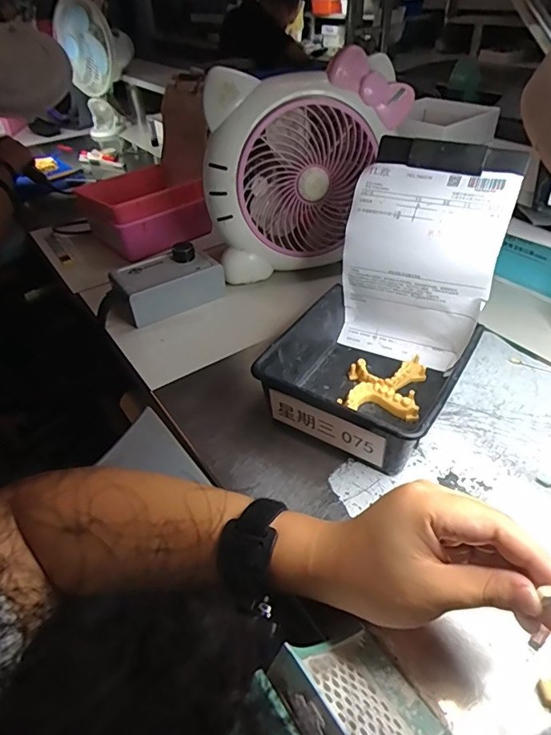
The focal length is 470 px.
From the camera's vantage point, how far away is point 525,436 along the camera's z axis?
434 millimetres

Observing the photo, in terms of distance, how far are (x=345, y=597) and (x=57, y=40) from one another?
4.889ft

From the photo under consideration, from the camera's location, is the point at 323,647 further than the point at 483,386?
No

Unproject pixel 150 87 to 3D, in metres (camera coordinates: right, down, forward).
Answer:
(-0.412, -0.925, 1.549)

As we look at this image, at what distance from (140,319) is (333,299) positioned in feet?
0.811

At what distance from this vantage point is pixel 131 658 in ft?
0.881

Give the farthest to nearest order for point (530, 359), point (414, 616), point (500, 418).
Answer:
1. point (530, 359)
2. point (500, 418)
3. point (414, 616)

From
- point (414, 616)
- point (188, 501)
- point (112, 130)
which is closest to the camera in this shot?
point (414, 616)

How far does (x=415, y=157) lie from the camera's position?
451 millimetres

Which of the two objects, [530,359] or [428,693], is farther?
[530,359]

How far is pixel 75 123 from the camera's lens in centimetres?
147.0

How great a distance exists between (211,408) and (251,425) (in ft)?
0.160

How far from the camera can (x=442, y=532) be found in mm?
250

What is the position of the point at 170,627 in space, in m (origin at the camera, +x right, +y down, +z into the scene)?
(-0.063, 0.155, 0.279)

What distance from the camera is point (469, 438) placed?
43.4 cm

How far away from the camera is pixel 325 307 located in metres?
0.508

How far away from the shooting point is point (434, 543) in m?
0.255

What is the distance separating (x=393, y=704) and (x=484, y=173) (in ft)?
1.384

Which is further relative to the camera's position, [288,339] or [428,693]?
[288,339]

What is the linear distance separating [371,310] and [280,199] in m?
0.205

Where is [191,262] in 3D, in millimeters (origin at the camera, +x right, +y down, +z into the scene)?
(-112, -142, 630)

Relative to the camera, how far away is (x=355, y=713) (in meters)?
0.247

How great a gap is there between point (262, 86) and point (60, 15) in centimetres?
112.3
